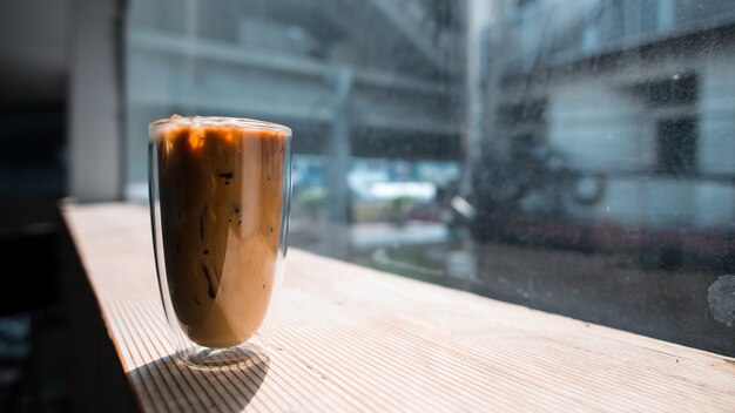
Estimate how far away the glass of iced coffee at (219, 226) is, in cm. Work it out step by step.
Edge pixels: (219, 116), (219, 366)
Real size ≈ 20.2 cm
Size in pixels = 366 − 116 = 250 px
Focal length ≈ 440 px
Depth = focal length × real size ÷ size in pixels = 440 × 20.2 ÷ 250 = 35.6 cm
